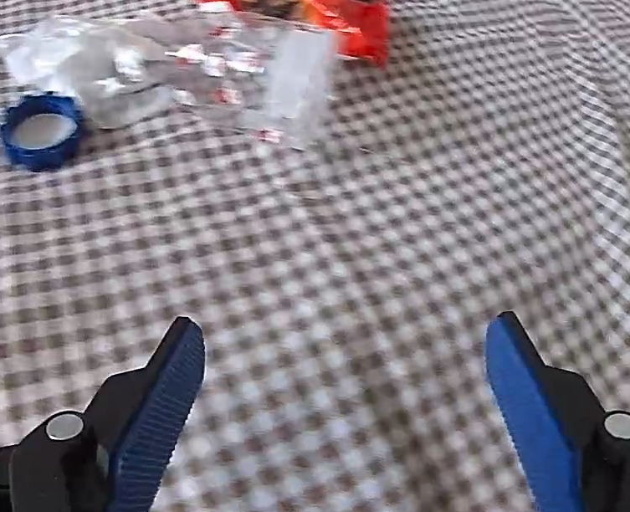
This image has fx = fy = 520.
**Find the real distance, not the image one, between the surface at (152, 394) and the surface at (165, 258). Roughly is fine. Tell me briefly.**
Around 152 mm, point to point.

**Find the real distance, not the image one, between the surface at (366, 254) and the surface at (507, 474). Roughly is fine. Tell me briefly.**
Around 126 mm, point to point.

**Find the real distance, not the image one, between the surface at (432, 448) and the surface at (227, 141). Roughly is fine. Tell me briefly.**
Around 196 mm, point to point.

**How much distance separates the camera from the surface at (550, 493)? Roughly is fine. Answer in a sentence.**
It's roughly 74 mm from the lens.

**From where the camera sits, does the surface at (165, 258) lie nearer than the surface at (152, 394)?**
no

**Camera-to-surface at (507, 474) range? Roughly is fine. Answer in a sentence.**
The camera is 206 mm from the surface at (507, 474).

**Give me the depth of the surface at (432, 448). Roughly is fine. Answer in a sentence.**
It's 207 mm away.

